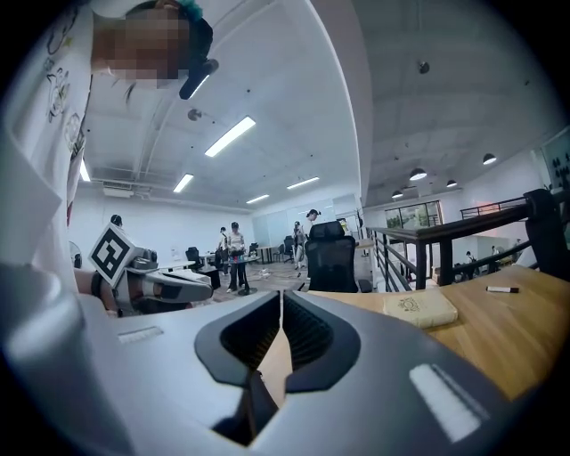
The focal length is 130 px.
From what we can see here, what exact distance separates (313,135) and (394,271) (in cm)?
368.5

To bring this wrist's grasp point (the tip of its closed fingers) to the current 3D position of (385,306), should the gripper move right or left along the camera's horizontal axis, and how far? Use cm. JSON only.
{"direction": "right", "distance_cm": 35.0}

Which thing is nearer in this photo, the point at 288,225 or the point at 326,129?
the point at 326,129

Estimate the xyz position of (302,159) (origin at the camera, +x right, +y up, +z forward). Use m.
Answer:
(0.642, 2.316, 4.410)

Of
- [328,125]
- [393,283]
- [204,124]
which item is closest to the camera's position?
[393,283]

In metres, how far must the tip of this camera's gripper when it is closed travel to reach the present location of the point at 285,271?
4.327

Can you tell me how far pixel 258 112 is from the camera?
7.683 ft

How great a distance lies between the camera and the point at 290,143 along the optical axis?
3528 mm

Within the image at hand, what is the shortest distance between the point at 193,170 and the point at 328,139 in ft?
14.278

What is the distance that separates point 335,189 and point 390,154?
242.7 centimetres

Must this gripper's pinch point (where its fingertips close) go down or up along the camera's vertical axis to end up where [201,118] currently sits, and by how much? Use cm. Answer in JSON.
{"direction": "up", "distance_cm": 229.9}

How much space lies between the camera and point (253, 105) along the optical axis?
2.130m

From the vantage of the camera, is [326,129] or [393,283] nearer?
[393,283]

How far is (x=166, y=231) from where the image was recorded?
12.495 feet

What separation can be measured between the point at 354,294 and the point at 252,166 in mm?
4771

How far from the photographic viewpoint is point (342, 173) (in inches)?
196.39

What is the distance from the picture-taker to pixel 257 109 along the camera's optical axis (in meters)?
2.240

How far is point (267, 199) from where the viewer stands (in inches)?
248.83

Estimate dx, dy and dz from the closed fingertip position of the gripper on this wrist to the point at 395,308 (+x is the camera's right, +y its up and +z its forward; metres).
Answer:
(0.364, -0.212, 0.206)

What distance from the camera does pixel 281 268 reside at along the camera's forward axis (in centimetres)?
460.9

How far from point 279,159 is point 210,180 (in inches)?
107.74

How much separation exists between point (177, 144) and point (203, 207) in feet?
10.157

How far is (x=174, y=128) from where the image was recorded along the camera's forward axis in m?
2.058

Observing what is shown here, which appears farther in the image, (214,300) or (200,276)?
(214,300)

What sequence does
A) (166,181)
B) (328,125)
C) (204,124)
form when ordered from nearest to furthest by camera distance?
(204,124) → (328,125) → (166,181)

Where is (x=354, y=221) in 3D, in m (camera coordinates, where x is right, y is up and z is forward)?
(2.720, 0.169, 4.798)

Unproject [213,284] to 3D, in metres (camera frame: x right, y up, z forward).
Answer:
(-1.811, -1.509, 3.043)
